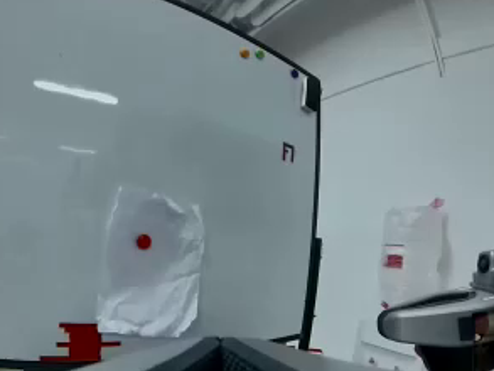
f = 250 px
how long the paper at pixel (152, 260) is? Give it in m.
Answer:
0.299 m
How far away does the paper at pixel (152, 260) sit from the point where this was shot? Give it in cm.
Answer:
52.8 cm
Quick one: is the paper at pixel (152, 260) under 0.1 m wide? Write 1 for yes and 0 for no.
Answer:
0
